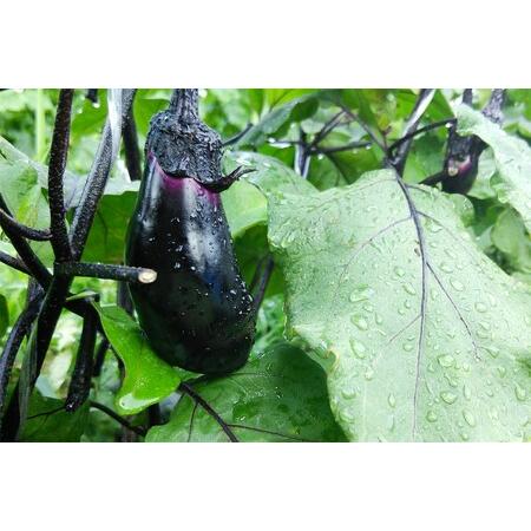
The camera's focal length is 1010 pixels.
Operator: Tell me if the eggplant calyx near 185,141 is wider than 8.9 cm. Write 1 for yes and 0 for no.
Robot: 0
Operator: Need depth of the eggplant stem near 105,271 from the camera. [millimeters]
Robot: roughly 557 mm
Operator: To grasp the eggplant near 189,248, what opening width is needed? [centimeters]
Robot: roughly 6.5 cm
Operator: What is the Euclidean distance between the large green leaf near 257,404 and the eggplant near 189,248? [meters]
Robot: roughly 0.113 m
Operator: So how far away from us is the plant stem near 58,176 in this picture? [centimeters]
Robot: roughly 55.2 cm
